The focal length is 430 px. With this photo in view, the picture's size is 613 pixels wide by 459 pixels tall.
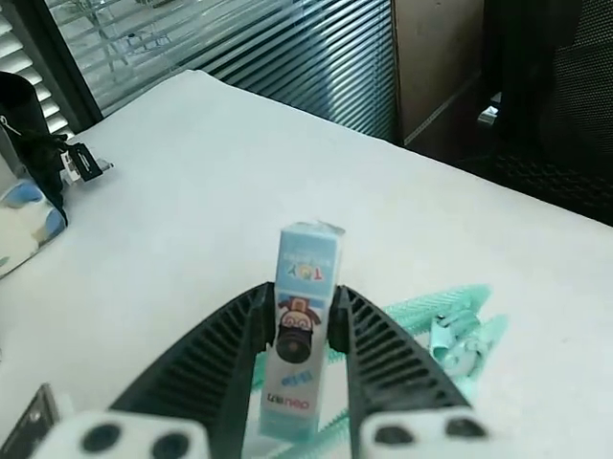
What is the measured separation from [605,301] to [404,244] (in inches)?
6.59

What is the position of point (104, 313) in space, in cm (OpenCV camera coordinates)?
(-18.0, 8.3, 40.1)

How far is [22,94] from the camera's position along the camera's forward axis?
1.427ft

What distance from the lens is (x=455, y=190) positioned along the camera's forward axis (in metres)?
0.45

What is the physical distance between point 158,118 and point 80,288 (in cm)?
27.3

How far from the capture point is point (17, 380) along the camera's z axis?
0.36 m

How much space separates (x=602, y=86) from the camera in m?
0.48

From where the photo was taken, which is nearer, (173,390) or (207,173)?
(173,390)

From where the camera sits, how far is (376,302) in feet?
1.24

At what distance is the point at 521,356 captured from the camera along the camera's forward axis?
1.099 feet

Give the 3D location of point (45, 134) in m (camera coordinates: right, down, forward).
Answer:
(-0.254, -0.088, 0.433)

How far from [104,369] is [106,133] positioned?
13.52 inches

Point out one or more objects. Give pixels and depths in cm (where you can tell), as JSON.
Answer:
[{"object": "tag", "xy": [84, 163], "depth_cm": 46.1}, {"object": "small light-blue box", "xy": [308, 253]}, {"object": "white tabletop", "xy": [192, 191], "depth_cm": 49.5}, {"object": "pouch", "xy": [448, 320]}]

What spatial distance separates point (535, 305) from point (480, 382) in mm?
86

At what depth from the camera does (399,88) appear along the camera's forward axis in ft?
3.42

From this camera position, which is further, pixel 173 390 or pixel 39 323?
pixel 39 323

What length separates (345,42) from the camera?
94.1 cm
